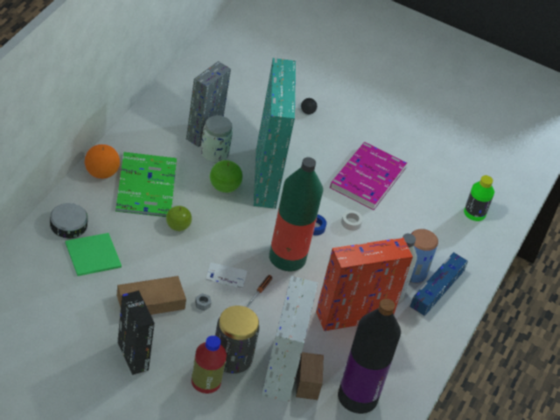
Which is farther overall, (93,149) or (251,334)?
(93,149)

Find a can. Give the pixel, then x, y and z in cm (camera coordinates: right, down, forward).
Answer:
[423, 254], at (32.4, 10.0, 303.4)

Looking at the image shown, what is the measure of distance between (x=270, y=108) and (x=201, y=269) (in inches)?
15.57

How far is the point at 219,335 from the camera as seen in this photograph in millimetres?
2794

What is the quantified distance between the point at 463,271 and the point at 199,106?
2.428ft

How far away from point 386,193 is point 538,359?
0.948m

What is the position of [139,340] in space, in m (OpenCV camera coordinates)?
(-0.286, 0.266, 2.740)

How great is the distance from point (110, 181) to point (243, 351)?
24.59 inches

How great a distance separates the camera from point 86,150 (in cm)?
323.1

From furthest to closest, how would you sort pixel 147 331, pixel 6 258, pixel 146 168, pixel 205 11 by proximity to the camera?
pixel 205 11 > pixel 146 168 > pixel 6 258 > pixel 147 331

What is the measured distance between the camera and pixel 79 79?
3.012m

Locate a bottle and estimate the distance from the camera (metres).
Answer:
(296, 218), 2.952 metres

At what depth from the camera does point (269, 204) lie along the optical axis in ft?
10.492

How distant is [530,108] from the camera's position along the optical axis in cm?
360.0

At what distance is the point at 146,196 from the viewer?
3161 mm

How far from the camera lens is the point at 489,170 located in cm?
341.2

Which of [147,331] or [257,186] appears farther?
[257,186]

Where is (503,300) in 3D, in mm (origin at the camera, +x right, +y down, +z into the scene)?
(678, 275, 4086)

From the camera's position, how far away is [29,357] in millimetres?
2814
